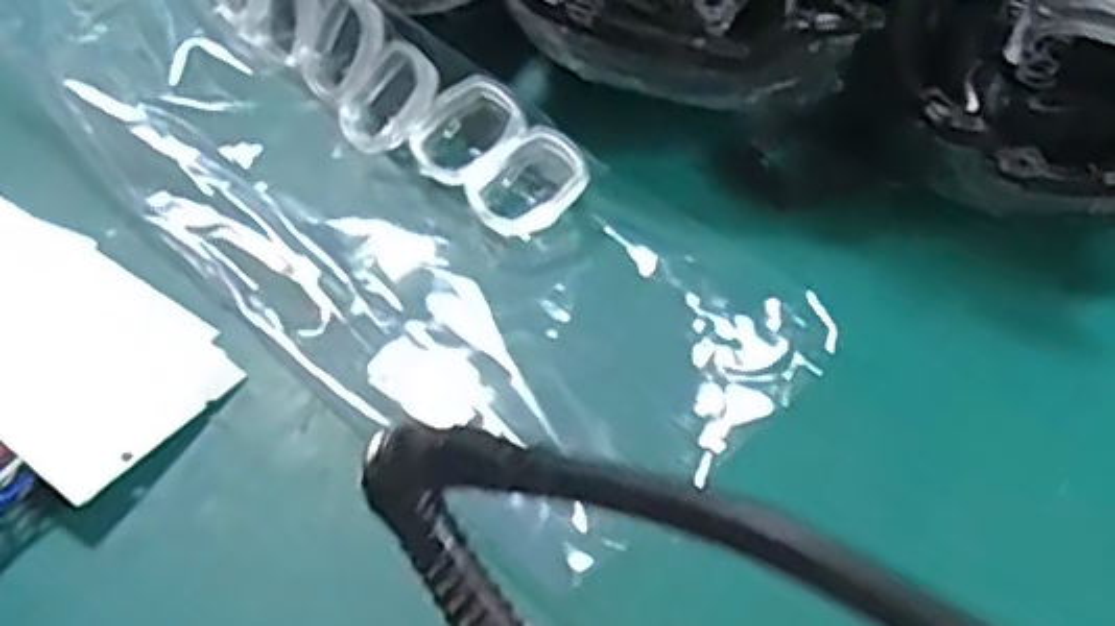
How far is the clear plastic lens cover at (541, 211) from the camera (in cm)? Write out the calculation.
Endpoints: (485, 225), (571, 140)
Real size ≈ 4.5 cm
Size in pixels = sqrt((571 - 485)^2 + (225 - 140)^2) = 121 px
Focal length ≈ 1180 px
Distance = focal length * real size / size in pixels = 1180 * 4.5 / 121 = 43.9 cm
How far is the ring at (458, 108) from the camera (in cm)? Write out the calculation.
Endpoints: (419, 170), (509, 92)
Real size ≈ 4.5 cm
Size in pixels = sqrt((509 - 419)^2 + (170 - 92)^2) = 119 px
Distance = focal length * real size / size in pixels = 1180 * 4.5 / 119 = 44.6 cm
